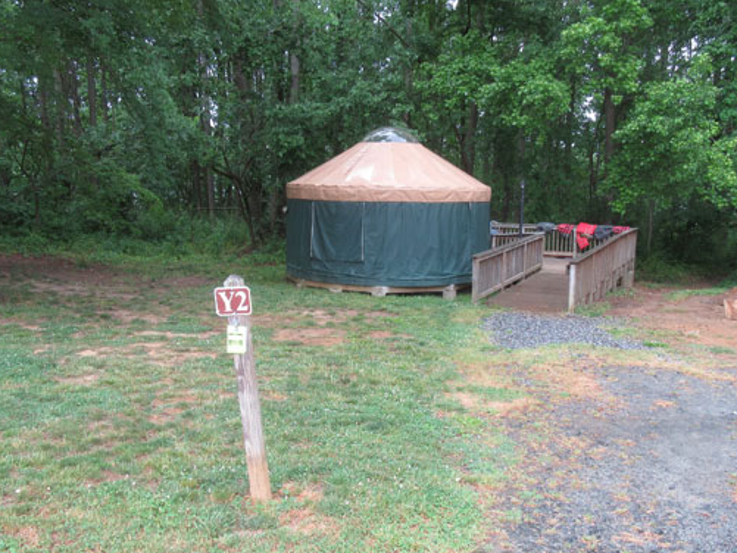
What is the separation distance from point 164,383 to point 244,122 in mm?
10241

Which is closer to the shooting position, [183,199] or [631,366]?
[631,366]

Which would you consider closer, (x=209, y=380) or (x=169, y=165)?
(x=209, y=380)

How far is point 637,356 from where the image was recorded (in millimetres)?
7140

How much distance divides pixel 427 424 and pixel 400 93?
10740 mm

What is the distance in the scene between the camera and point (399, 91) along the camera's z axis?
47.5ft

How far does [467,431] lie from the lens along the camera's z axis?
15.6ft

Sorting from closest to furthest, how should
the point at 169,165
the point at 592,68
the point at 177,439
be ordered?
the point at 177,439 < the point at 592,68 < the point at 169,165

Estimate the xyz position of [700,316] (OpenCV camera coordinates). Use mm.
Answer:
(4906, 599, 9764)

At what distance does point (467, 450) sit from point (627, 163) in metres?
10.8

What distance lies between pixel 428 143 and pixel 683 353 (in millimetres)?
13106

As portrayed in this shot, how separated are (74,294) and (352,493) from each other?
780cm

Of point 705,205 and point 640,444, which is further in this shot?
point 705,205

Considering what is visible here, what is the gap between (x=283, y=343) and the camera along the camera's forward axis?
736cm

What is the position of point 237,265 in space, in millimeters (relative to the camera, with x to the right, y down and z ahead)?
(-2856, -236, 14517)

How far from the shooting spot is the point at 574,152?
2017cm

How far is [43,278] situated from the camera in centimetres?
1139

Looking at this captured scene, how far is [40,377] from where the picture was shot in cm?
570

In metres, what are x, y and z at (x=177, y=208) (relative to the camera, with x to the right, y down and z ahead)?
(-5.66, -2.02, 19.76)

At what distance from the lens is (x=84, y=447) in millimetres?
4194

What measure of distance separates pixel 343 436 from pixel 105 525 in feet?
5.54

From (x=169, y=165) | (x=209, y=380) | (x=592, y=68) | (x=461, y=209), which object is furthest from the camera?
(x=169, y=165)

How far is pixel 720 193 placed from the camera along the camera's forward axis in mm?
13520
